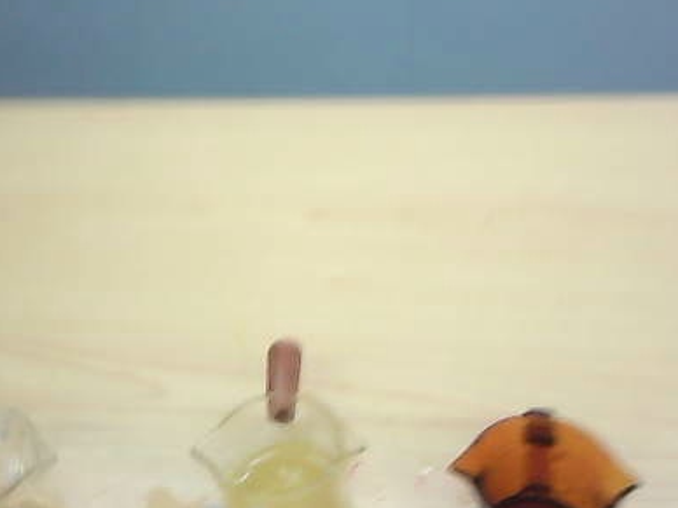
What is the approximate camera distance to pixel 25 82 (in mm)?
1039

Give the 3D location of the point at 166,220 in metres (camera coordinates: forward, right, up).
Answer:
(0.603, -0.132, 0.025)

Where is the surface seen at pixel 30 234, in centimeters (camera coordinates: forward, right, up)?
(60.1, -23.6, 1.5)

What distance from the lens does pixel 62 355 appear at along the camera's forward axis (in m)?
0.489

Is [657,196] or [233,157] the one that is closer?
[657,196]

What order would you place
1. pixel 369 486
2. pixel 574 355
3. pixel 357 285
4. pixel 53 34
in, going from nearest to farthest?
pixel 369 486, pixel 574 355, pixel 357 285, pixel 53 34

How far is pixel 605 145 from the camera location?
638mm

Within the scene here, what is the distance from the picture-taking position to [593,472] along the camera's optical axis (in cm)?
33.2

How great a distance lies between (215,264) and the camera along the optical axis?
55.2cm

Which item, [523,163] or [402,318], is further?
[523,163]

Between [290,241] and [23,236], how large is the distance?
209mm

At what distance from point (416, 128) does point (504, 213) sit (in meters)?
0.147

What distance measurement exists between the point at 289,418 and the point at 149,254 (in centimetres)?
21.7

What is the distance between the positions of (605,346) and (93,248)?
0.357 meters

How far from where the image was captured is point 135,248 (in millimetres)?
576

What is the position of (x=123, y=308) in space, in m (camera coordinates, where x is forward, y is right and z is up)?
(0.521, -0.142, -0.036)

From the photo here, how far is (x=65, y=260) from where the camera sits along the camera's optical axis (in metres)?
0.570

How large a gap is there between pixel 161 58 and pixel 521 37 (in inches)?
17.83

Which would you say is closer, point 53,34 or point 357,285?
point 357,285

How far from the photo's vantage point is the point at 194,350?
484 millimetres

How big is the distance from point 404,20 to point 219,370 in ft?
2.082

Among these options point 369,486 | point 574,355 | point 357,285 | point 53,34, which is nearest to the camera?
point 369,486

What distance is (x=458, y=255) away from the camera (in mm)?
538
